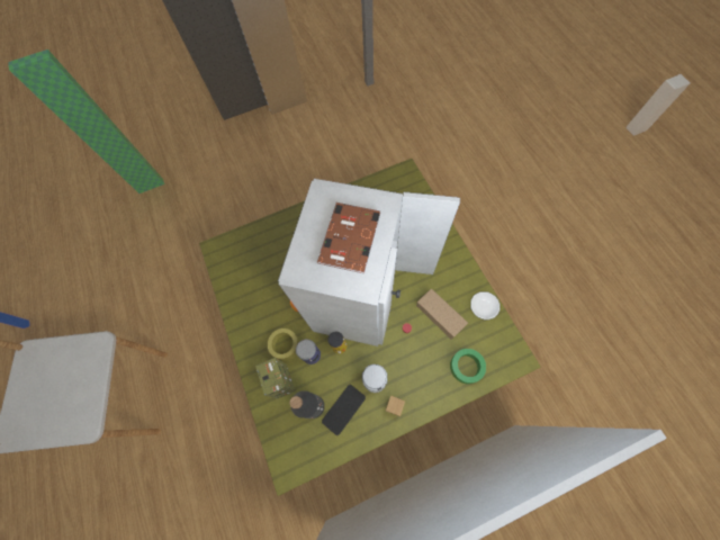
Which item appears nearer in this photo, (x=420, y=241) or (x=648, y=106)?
(x=420, y=241)

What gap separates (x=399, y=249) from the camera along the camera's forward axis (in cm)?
127.1

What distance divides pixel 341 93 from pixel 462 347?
2.077m

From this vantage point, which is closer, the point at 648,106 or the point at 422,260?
the point at 422,260

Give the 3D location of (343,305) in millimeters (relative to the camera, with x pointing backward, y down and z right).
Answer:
(-943, 88, -41)

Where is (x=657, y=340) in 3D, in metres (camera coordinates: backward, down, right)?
(-1.942, 0.361, 1.529)

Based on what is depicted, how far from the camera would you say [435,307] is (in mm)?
1336

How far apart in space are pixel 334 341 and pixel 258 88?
2.021 metres

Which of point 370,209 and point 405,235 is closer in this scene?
point 370,209

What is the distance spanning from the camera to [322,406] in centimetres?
122.5

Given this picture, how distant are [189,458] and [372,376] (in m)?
1.226

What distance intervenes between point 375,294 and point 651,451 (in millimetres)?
1770

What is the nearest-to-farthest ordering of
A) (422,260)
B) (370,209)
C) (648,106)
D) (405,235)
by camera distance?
(370,209) < (405,235) < (422,260) < (648,106)

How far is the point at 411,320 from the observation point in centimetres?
137.8

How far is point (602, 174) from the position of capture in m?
2.323

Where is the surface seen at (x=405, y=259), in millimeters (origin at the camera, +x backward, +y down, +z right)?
(-1342, -38, 162)

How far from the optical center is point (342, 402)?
1.275 meters

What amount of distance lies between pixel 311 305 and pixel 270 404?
0.483 metres

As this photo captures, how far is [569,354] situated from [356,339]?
1.264 metres

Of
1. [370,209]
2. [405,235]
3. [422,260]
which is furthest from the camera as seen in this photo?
[422,260]

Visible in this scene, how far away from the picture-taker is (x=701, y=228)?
2.160 meters

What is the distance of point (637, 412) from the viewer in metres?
1.822

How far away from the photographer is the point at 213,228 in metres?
2.307
